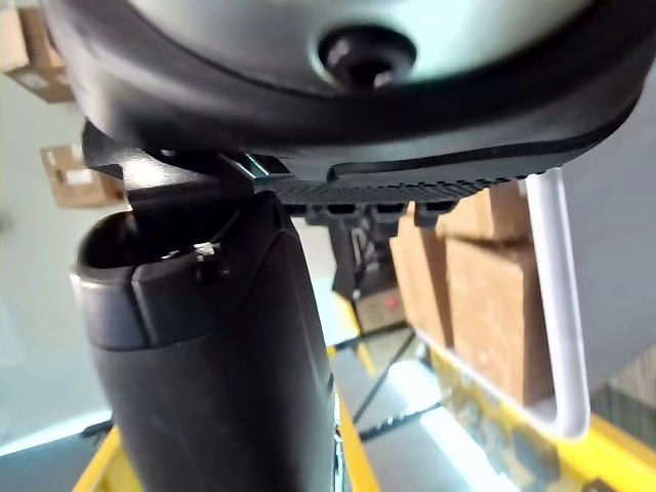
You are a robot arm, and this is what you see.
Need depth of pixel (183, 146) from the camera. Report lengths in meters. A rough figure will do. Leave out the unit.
0.06
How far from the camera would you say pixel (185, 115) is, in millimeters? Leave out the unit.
49
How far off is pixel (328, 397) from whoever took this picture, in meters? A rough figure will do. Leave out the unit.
0.09
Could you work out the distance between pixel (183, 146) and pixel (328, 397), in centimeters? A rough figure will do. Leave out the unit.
8
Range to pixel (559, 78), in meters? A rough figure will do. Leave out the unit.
0.05
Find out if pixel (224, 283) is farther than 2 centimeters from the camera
Yes
